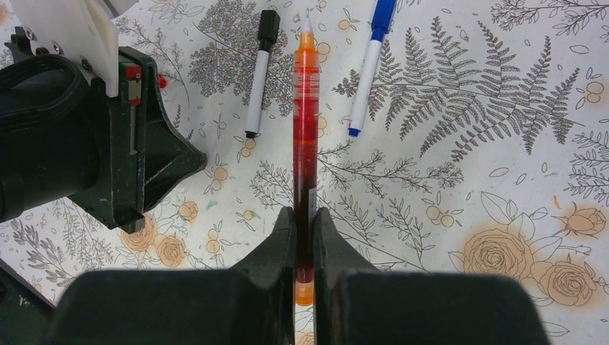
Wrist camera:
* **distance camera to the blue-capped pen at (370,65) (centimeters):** 22.5
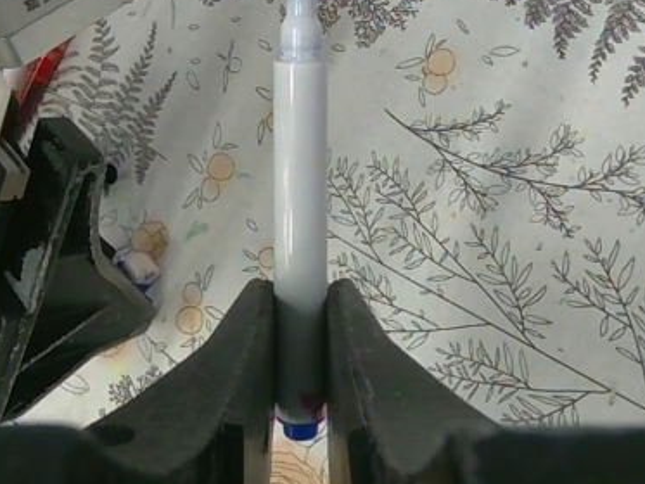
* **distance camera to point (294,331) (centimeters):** 13.0
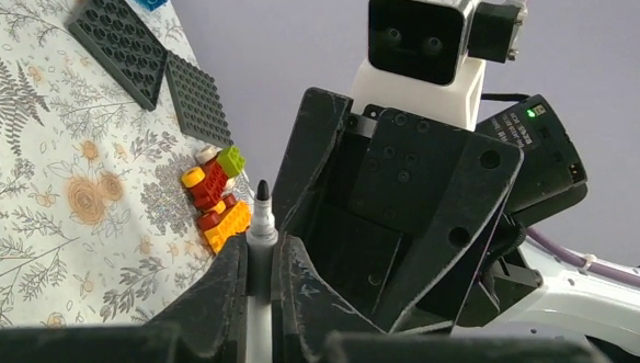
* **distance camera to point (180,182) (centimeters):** 55.3
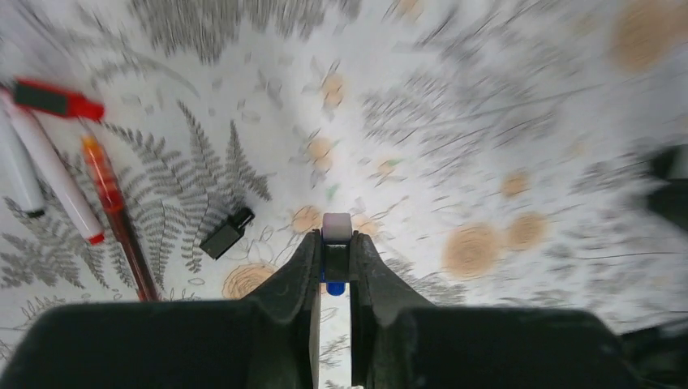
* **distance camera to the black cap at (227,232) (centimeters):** 19.4
